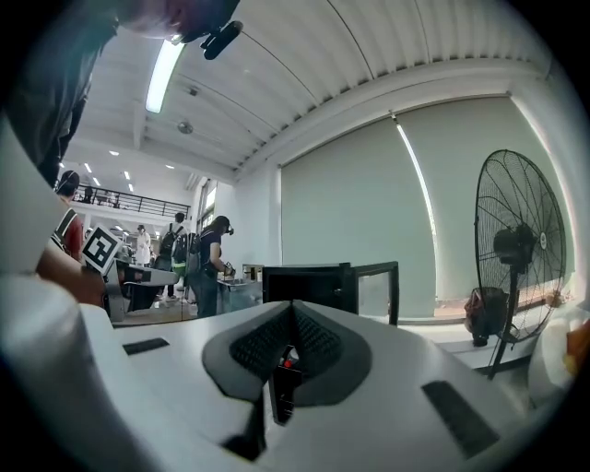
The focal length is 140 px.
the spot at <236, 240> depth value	2.398 meters
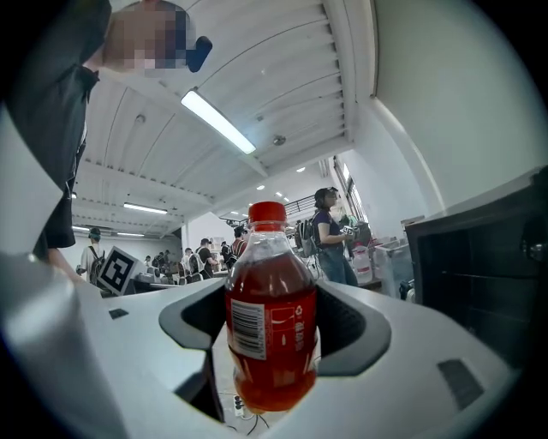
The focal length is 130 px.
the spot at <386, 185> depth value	1.539 meters
